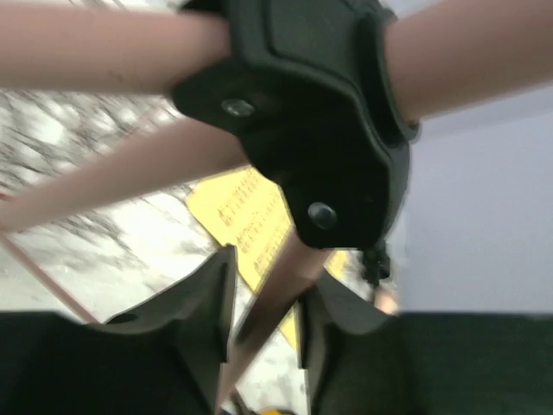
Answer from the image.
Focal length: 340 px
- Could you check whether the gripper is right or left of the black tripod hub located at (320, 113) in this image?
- left
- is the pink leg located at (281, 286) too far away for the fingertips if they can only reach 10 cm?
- no
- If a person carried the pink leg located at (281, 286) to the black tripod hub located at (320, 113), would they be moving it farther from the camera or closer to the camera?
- closer
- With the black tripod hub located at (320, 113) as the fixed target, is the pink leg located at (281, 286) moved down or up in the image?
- up
